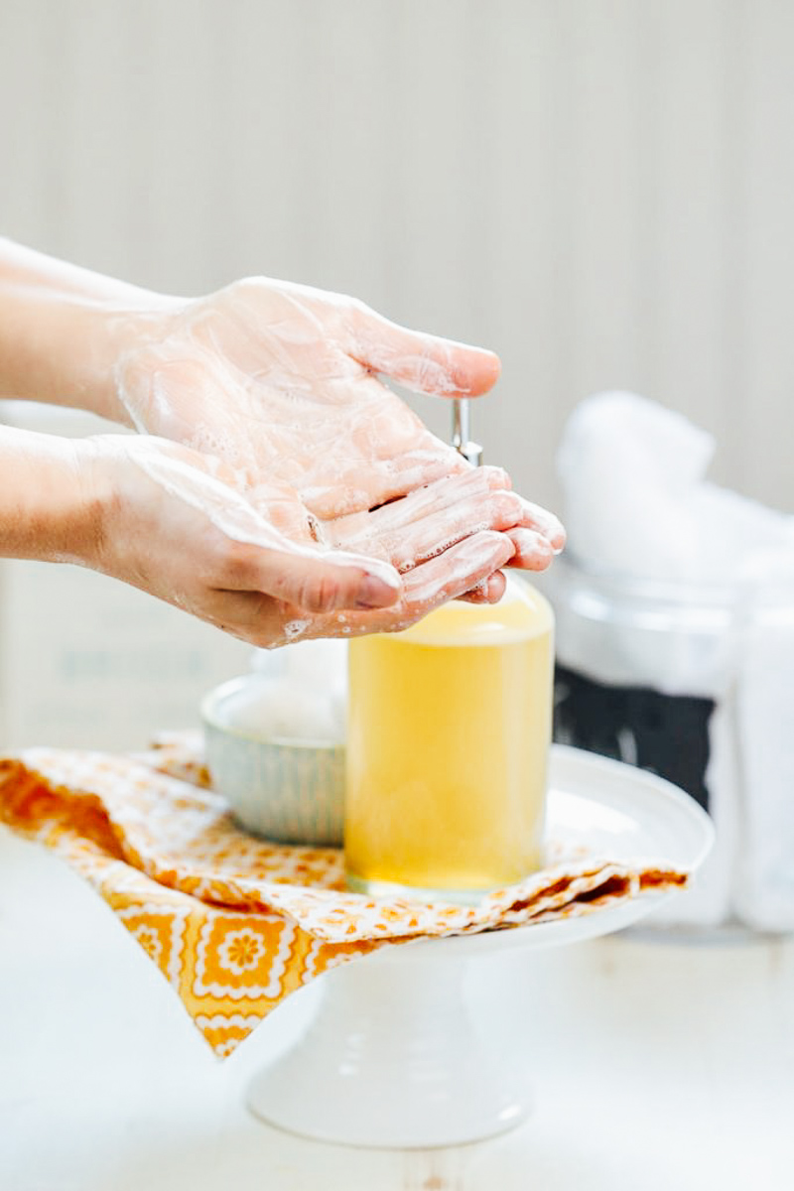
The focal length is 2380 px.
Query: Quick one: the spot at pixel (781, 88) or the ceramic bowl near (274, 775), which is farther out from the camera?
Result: the spot at pixel (781, 88)
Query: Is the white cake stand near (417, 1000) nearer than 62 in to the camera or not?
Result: yes
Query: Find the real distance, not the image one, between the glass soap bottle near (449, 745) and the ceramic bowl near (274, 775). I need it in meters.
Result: 0.082 m
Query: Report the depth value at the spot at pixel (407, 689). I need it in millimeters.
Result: 842 mm
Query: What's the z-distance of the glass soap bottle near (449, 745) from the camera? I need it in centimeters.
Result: 84.3 cm
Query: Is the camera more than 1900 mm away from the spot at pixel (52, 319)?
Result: no
